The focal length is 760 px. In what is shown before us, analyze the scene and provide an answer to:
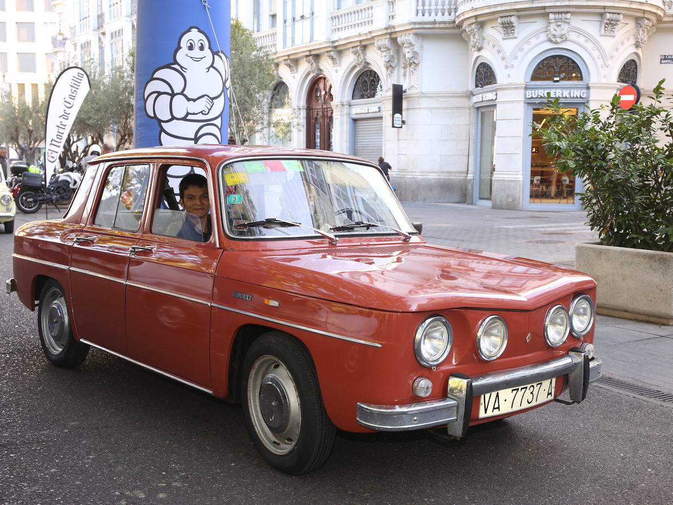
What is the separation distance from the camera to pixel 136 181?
497 centimetres

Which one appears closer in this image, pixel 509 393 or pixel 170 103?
pixel 509 393

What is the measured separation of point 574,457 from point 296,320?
177 centimetres

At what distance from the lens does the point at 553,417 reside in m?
4.80

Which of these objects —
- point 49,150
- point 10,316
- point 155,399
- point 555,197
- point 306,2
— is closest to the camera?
point 155,399

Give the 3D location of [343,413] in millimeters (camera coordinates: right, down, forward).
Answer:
(32, 709, 3367)

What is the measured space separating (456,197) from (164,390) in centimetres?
2336

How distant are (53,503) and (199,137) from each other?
7060 mm

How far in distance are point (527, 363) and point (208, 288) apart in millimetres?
1674

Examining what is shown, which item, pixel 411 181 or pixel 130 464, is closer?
pixel 130 464

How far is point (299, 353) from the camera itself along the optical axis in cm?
355

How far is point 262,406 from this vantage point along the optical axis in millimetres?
3789

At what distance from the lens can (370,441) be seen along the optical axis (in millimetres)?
4280

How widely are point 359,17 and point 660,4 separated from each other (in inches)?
438

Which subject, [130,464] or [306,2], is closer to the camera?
[130,464]

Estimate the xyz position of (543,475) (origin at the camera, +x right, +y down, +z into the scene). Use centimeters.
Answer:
(104, 112, 384)

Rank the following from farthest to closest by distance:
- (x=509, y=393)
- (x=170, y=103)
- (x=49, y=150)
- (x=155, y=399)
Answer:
(x=49, y=150)
(x=170, y=103)
(x=155, y=399)
(x=509, y=393)

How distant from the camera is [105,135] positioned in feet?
135

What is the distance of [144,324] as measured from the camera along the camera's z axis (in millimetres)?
4491

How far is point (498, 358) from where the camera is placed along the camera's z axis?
355 centimetres

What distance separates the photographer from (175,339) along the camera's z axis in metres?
4.25

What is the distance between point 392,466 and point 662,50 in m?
26.1

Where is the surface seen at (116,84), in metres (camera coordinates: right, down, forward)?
(-9.91, -7.56, 34.44)
